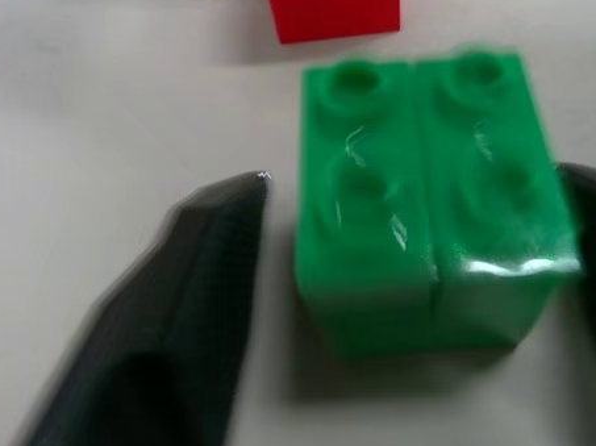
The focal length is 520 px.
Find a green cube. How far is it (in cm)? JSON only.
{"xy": [425, 213], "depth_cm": 6.9}
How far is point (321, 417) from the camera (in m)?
0.081
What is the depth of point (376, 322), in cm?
7.6
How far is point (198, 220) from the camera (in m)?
0.078
